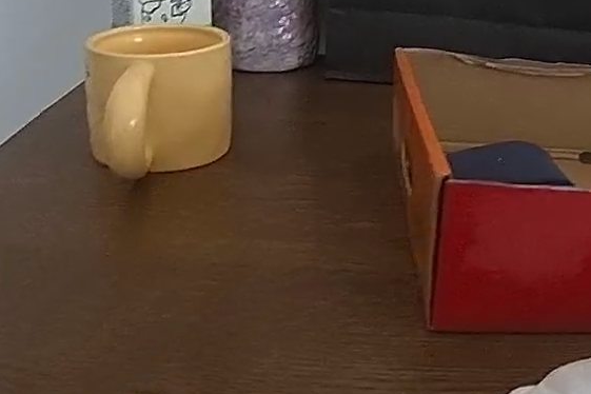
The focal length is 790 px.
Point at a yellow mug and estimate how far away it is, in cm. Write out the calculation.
Position in the image: (156, 85)
Opposite edges: (86, 101), (230, 101)
Size in pixels = 230 − 86 = 144 px
Real size ≈ 9.1 cm
Depth = focal length × real size / size in pixels = 790 × 9.1 / 144 = 49.9 cm
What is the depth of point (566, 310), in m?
0.328
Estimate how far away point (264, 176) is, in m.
0.487
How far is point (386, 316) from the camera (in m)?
0.348
